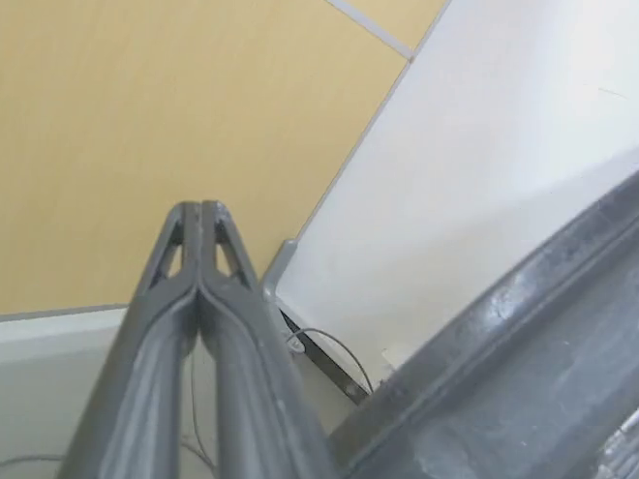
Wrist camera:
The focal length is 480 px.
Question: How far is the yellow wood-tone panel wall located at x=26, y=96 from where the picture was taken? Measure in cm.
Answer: 51.8 centimeters

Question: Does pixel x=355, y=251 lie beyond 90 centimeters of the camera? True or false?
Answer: True

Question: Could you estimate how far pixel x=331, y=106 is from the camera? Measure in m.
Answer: 1.038 meters

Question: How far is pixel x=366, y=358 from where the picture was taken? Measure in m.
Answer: 1.255 meters

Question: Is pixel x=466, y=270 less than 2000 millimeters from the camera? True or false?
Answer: True

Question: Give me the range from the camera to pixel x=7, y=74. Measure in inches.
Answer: 19.0 inches

